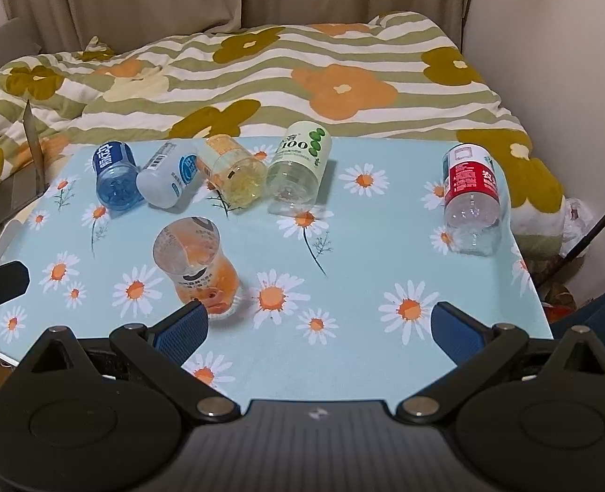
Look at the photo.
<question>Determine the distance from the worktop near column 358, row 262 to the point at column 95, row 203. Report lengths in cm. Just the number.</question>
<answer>37.4</answer>
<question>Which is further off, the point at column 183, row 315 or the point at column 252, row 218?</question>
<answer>point at column 252, row 218</answer>
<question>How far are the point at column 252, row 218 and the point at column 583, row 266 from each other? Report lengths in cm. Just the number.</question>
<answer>83.2</answer>
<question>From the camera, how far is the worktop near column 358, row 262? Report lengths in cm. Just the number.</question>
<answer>35.8</answer>
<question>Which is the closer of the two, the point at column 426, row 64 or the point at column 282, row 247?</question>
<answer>point at column 282, row 247</answer>
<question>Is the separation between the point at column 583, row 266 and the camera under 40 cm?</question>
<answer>No.</answer>
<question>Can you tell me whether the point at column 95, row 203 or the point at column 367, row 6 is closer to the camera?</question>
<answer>point at column 95, row 203</answer>
